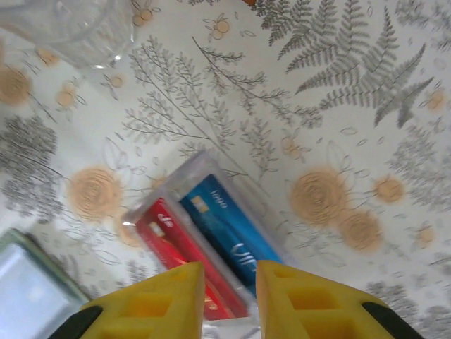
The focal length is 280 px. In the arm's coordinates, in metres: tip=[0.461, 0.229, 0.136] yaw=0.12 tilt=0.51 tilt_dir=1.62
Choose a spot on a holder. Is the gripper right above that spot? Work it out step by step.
Holder: at (28, 289)
Where the gripper would land: (225, 238)
Offset right in the picture ~ -0.142 m
Offset up in the picture ~ -0.042 m
Picture right, in the arm's axes = (cos(yaw), sin(yaw)) = (cos(0.12), sin(0.12)) = (0.993, 0.120)
Picture up, in the arm's axes = (-sin(yaw), cos(yaw)) = (-0.120, 0.993)
Move = offset right * picture right + offset up * picture up = -0.142 * (0.993, 0.120) + (-0.042) * (-0.120, 0.993) = (-0.136, -0.059) m
Target = tip + move = (0.461, 0.229) + (-0.136, -0.059) = (0.325, 0.170) m
Length of the move = sqrt((-0.136)**2 + (-0.059)**2) = 0.148 m
Lined up (within 0.02 m)? 0.148 >= 0.02, so no
